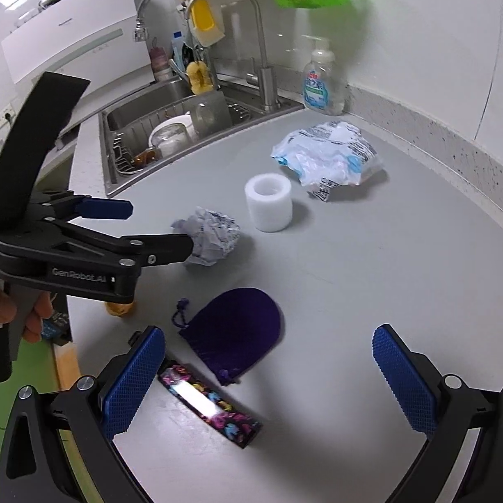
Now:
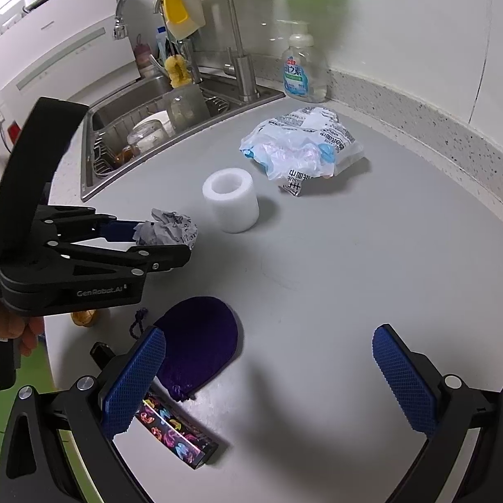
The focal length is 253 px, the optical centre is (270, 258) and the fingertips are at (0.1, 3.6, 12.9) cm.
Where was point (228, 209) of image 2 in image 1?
[268, 210]
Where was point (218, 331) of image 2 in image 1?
[260, 320]
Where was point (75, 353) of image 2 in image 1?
[105, 345]
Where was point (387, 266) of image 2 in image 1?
[405, 268]
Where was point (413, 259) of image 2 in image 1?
[427, 263]
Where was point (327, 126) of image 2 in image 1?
[352, 139]
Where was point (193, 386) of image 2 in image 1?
[239, 370]
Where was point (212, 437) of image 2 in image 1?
[257, 418]
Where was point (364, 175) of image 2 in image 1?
[383, 185]
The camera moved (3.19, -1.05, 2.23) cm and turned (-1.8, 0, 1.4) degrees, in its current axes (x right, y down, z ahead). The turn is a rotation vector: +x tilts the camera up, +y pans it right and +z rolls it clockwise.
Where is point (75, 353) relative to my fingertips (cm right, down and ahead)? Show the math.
Match in image 1: (105, 345)
Lens distortion: too large to triangulate
Estimated depth ≈ 16.8 cm
Right of the camera ≈ -17.9 cm
Down from the camera ≈ 8.6 cm
Offset = (right, down, depth) − fingertips = (-17.9, 8.6, 16.8) − (0.1, 3.6, 12.9) = (-18.0, 5.0, 3.9) cm
If I closed now, would that point be between the fingertips? no
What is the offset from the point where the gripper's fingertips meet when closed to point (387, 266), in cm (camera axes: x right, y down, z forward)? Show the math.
Match in image 1: (405, 268)
Lens distortion: too large to triangulate
Estimated depth ≈ 19.1 cm
Right of the camera ≈ 9.5 cm
Down from the camera ≈ 0.6 cm
Offset = (right, down, depth) − fingertips = (9.5, 0.6, 19.1) − (0.1, 3.6, 12.9) = (9.4, -3.0, 6.2) cm
If I closed now, would that point be between the fingertips? no
